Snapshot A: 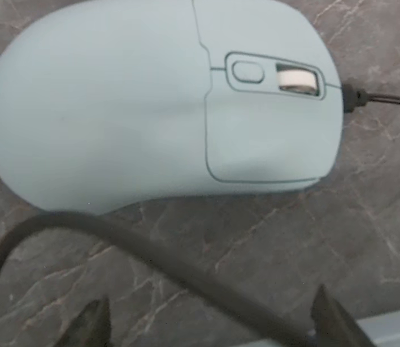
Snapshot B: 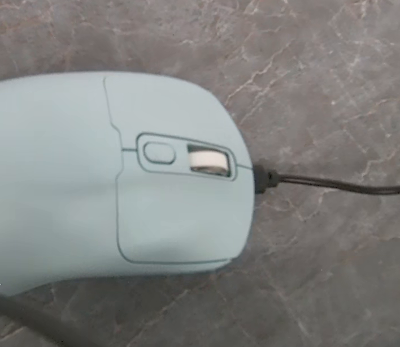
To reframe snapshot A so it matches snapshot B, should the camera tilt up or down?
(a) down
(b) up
b
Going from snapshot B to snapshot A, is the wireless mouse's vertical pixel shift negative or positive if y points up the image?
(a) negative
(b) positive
b
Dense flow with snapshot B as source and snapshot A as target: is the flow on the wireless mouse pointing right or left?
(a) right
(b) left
a
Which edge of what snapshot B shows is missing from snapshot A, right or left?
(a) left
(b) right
b
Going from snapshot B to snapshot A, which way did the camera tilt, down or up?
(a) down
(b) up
a
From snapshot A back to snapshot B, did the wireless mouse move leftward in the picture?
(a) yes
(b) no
a
